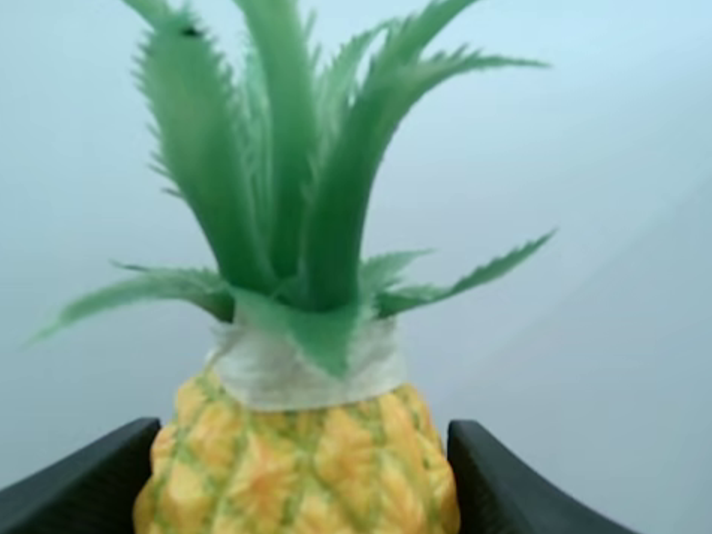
<question>How far off is pixel (x=642, y=370) from whoever took this picture? No need to be exact.</question>
<answer>About 34 cm.</answer>
<question>How far off is pixel (x=293, y=483) from whoever took this picture? No need to be exact.</question>
<answer>About 9 cm.</answer>
<question>How far off is pixel (x=651, y=424) from whoever took this picture? No need to be exact.</question>
<answer>About 35 cm.</answer>
<question>How far off is pixel (x=382, y=388) from whoever took this picture? No need to be exact.</question>
<answer>About 10 cm.</answer>
